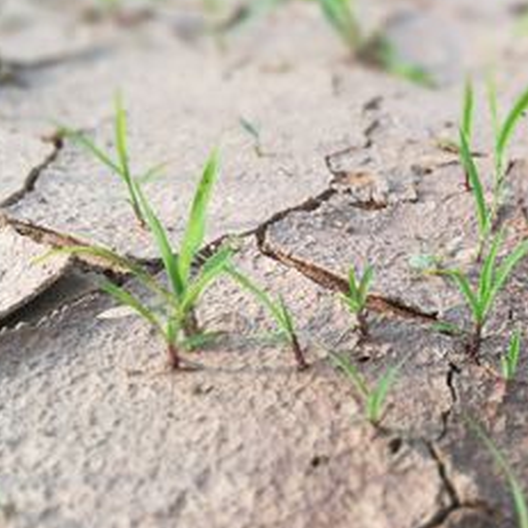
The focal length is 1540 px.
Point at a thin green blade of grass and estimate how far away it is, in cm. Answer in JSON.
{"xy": [197, 216], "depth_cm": 41.5}
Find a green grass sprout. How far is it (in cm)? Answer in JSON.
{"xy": [174, 270], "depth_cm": 40.6}
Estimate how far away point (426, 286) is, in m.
0.447
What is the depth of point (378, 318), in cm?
43.5
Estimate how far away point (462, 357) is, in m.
0.423
